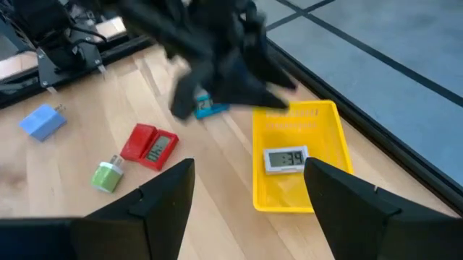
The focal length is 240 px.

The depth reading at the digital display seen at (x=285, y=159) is 0.32 m.
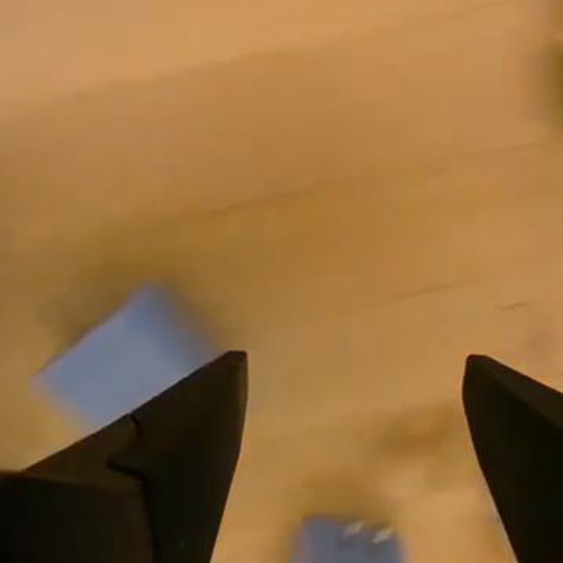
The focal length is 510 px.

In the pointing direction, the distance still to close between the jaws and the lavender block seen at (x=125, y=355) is 0.05 m.
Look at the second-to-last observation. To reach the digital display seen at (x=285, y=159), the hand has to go right.
